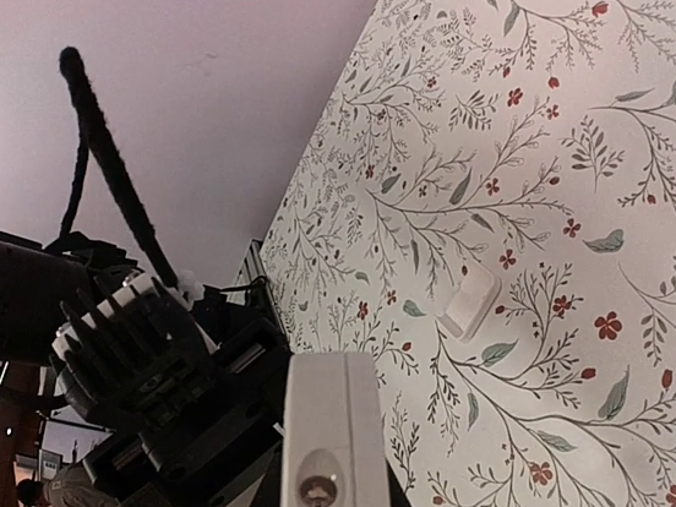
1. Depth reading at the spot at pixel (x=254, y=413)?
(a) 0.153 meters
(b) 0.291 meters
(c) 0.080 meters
a
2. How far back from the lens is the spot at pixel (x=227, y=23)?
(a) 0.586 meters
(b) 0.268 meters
a
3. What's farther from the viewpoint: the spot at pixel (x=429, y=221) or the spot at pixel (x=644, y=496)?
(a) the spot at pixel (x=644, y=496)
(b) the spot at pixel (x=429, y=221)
b
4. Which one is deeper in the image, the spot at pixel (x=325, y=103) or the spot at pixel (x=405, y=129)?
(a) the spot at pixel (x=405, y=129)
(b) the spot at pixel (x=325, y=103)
b
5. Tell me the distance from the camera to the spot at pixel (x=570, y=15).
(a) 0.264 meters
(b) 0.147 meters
a
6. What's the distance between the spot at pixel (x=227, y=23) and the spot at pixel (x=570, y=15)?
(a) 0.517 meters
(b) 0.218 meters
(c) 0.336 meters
a
